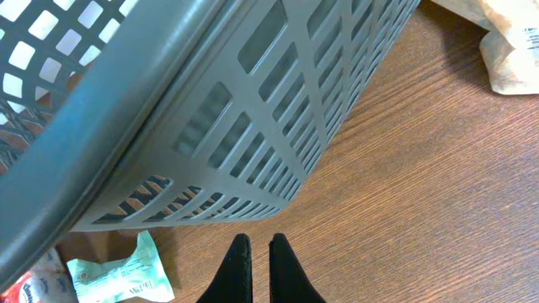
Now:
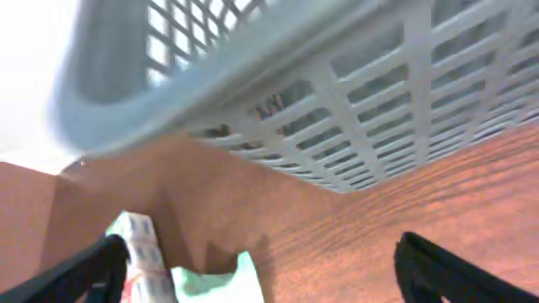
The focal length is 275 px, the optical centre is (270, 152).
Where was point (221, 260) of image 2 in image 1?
[123, 245]
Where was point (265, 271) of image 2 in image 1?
[167, 246]
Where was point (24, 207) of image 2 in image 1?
out of view
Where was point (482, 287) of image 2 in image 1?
on the gripper
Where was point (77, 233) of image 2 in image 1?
out of view
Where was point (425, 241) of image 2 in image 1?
on the gripper
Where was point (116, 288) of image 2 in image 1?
on the gripper
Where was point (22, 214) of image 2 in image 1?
out of view
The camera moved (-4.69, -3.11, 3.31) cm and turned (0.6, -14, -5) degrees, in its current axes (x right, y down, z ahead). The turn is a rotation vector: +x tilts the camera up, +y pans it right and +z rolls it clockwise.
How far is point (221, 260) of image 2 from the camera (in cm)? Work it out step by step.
In image 1: (123, 245)
Lens distortion: small
Without the rotation = (123, 245) rotated by (-0.6, 14, 5) degrees = (194, 230)
Disparity in y = 230 − 260 = -30 px
Pixels from centre = 230 − 152 = 78 px
Depth = (focal length × move down − pixels from centre × move ahead) ÷ disparity = (275 × (-3.11) − 78 × 3.31) ÷ (-30) = (-855.25 − 258.18) ÷ (-30) = -1113.43 ÷ (-30) = 37.1 cm
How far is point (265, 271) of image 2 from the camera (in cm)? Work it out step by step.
In image 1: (167, 246)
Lens distortion: small
Without the rotation = (167, 246) rotated by (-0.6, 14, 5) degrees = (231, 237)
Disparity in x = 231 − 265 = -34 px
Pixels from centre = 231 − 270 = -39 px
Depth = (focal length × move right − pixels from centre × move ahead) ÷ disparity = (275 × (-4.69) − (-39) × 3.31) ÷ (-34) = (-1289.75 − (-129.09)) ÷ (-34) = -1160.66 ÷ (-34) = 34.1 cm
